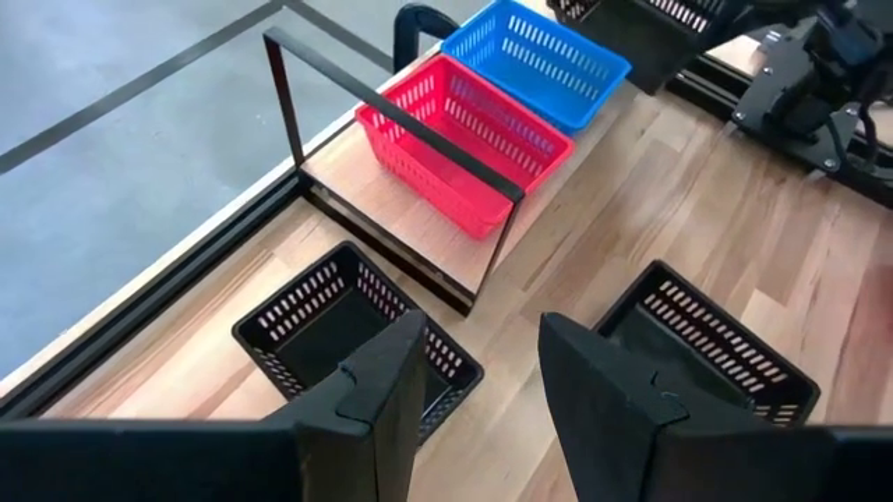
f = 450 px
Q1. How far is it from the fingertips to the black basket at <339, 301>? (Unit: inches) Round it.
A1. 12 inches

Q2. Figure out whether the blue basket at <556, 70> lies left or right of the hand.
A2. right

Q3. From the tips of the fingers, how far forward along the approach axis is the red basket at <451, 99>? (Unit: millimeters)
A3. 370 millimeters

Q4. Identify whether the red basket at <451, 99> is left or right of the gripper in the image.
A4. left

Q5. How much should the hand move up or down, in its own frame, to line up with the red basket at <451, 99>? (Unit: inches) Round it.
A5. up by 2 inches

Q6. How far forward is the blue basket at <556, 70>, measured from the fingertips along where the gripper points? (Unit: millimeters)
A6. 423 millimeters

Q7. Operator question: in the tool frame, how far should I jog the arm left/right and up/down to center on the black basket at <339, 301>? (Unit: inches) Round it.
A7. left by 4 inches, then down by 5 inches

